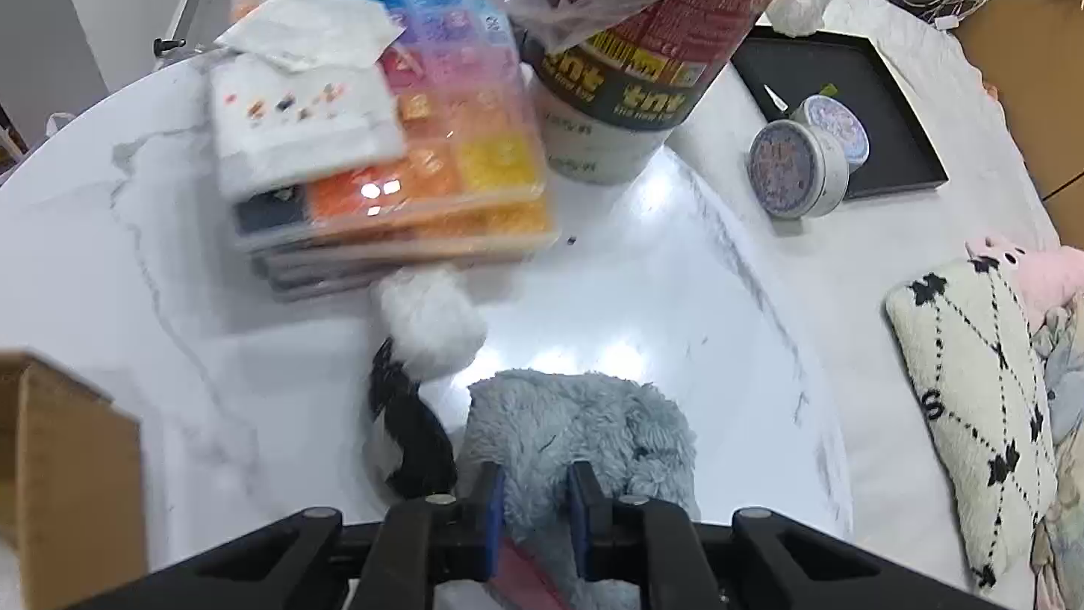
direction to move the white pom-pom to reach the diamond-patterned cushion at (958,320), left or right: right
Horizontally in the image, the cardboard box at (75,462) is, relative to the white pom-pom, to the left.
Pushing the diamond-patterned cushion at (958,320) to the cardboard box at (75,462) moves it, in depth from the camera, closer
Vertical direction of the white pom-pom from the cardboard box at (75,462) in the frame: up
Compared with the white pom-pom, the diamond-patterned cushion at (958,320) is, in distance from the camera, farther.
